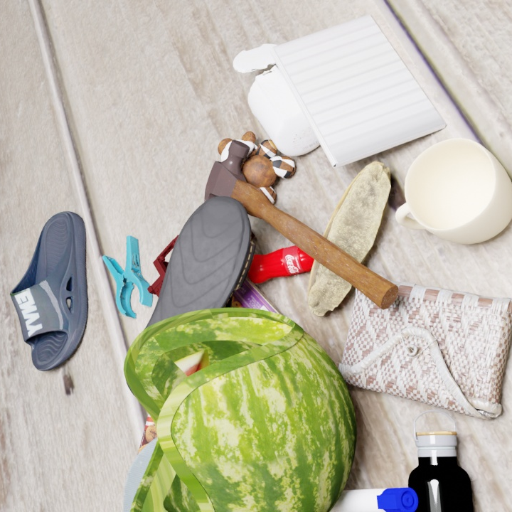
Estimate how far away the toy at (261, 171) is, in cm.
88.4
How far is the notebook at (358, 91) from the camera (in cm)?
80.6
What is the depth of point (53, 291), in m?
0.997
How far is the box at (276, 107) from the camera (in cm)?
86.5
